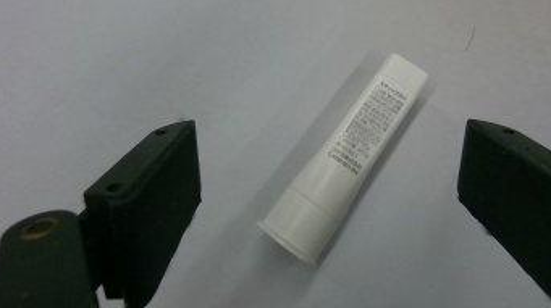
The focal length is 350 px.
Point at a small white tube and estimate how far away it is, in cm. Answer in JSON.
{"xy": [301, 223], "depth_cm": 12.2}
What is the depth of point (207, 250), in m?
0.141
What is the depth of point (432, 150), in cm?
15.4
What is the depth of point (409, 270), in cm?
14.0
